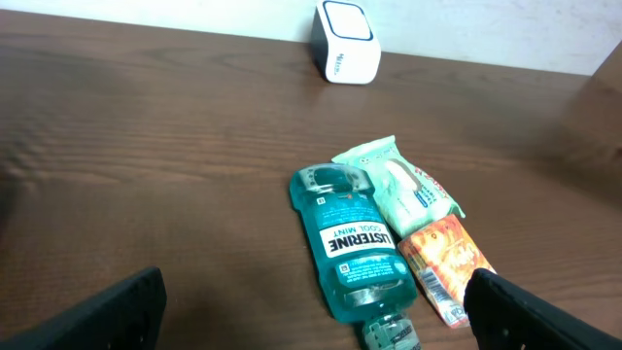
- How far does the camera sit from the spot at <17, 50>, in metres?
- roughly 0.376 metres
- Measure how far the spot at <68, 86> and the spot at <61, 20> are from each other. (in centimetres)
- roughly 18.4 centimetres
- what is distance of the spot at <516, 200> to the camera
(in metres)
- roughly 0.374 metres
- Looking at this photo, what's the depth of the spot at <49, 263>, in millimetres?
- roughly 211 millimetres
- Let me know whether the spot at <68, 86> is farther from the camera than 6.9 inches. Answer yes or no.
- yes
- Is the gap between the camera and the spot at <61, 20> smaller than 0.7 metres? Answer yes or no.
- yes
